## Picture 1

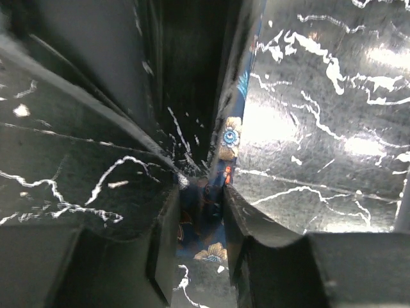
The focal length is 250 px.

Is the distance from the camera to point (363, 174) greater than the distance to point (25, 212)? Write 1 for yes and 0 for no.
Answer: 1
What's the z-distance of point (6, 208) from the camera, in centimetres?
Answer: 14.0
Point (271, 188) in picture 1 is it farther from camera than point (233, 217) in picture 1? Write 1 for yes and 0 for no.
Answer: 1
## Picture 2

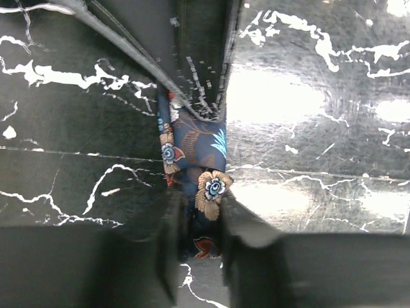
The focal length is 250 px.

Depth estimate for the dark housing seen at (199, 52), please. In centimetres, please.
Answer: 10.3
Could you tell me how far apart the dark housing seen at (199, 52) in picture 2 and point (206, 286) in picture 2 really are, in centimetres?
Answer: 14.5
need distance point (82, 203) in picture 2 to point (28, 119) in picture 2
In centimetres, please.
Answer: 5.7
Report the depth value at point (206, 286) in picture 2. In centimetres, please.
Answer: 16.8
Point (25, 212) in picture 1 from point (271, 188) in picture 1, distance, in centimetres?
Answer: 14.9
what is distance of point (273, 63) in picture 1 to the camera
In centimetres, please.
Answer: 15.5
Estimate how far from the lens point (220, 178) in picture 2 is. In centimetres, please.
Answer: 13.1
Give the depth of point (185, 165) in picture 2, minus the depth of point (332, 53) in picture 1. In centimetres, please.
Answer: -2.5
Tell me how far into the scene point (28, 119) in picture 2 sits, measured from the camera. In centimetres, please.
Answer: 14.0
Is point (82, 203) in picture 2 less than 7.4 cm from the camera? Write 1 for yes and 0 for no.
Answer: 0
